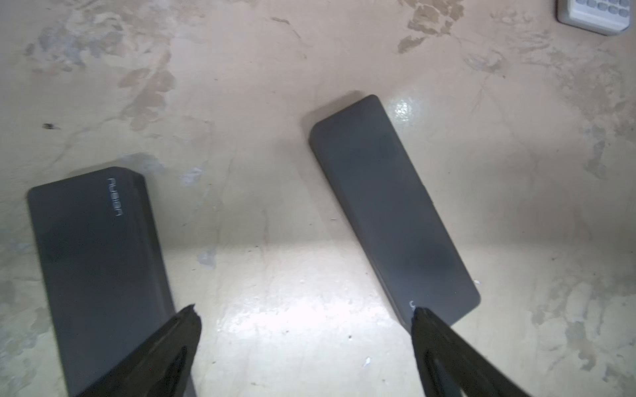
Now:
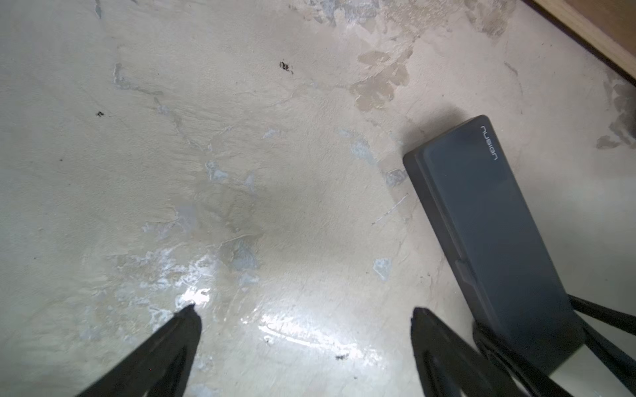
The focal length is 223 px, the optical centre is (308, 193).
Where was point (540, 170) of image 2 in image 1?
[343, 103]
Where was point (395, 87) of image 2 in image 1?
[164, 95]
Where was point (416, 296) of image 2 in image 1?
[249, 269]
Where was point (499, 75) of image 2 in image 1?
[269, 33]
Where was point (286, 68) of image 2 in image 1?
[51, 127]
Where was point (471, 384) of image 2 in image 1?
on the gripper
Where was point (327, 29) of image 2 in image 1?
[78, 73]
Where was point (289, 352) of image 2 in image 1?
hidden
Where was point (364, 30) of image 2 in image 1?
[115, 57]
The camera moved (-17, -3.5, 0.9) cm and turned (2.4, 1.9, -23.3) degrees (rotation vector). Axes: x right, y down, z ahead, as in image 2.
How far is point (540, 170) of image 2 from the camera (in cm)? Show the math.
In image 1: (343, 103)
Lens distortion: small
Without the rotation = (343, 103) rotated by (-2.4, -1.9, 23.3) degrees = (365, 133)
Disparity in x = 365 - 540 = -175 px
Pixels from centre = 365 - 308 = 57 px
Depth = (focal length * move right - pixels from centre * move ahead) / disparity = (223 * (-17) - 57 * 0.9) / (-175) = (-3791 - 51.3) / (-175) = -3842.3 / (-175) = 22.0 cm
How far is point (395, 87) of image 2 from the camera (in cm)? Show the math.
In image 1: (164, 95)
Lens distortion: small, but non-square pixels can throw off triangulation
Depth: about 19.2 cm
